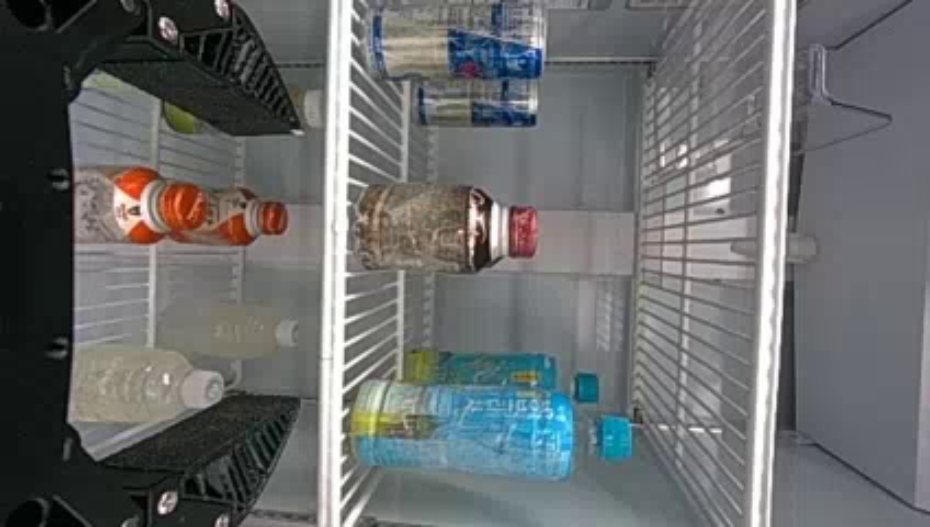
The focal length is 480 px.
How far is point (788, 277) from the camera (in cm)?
60.1
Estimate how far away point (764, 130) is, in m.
0.293
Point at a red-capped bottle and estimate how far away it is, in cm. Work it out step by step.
Location: (431, 227)
Edges: (355, 224), (535, 230)
Apparent size = √((535 − 355)² + (230 − 224)²) = 180 px
Real size ≈ 12.7 cm
Distance = focal length × real size ÷ apparent size = 480 × 12.7 ÷ 180 = 33.9 cm
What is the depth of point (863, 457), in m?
0.475
